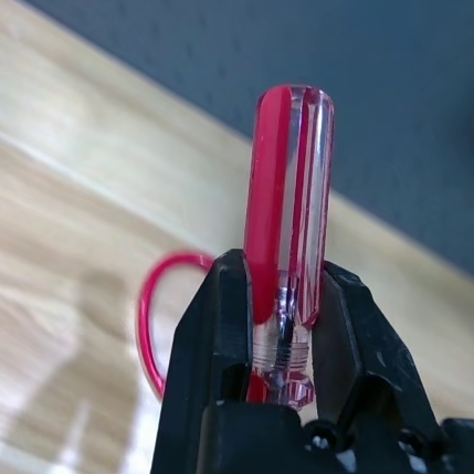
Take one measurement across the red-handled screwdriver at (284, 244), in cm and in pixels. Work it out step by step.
Real size: about 2.2 cm
Endpoints: (245, 242), (324, 248)
Size in the image = sqrt((324 - 245)^2 + (248 - 242)^2) = 79 px
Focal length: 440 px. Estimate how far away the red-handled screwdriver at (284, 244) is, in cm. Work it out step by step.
Depth = focal length * real size / size in the image = 440 * 2.2 / 79 = 12.3 cm
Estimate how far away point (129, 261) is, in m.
0.247
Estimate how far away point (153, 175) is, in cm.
27.8
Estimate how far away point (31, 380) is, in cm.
20.4
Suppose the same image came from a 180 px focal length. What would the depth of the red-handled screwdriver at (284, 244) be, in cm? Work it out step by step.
Depth = focal length * real size / size in the image = 180 * 2.2 / 79 = 5.0 cm
